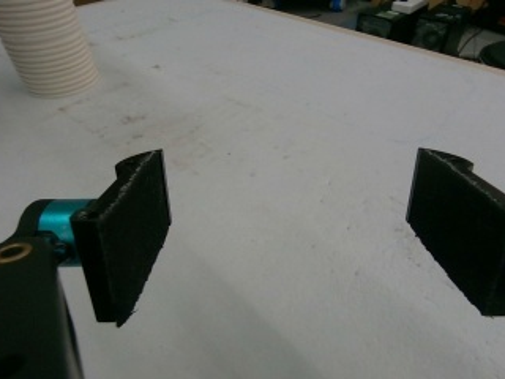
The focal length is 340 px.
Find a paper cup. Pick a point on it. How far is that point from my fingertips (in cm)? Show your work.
Where the fingertips would meet: pixel (288, 215), depth ≈ 11.2 cm
Paper cup: pixel (37, 27), depth ≈ 30.2 cm
Ahead = object depth − fingertip depth = 30.2 − 11.2 = 19.0 cm
Right of the fingertips ≈ -20.8 cm
Down from the fingertips ≈ -15.3 cm
Distance = √(ahead² + right² + down²) = √(19.0² + (-20.8)² + (-15.3)²) = 32.1 cm
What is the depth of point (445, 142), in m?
0.278
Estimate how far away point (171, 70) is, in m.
0.387
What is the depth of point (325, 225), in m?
0.215
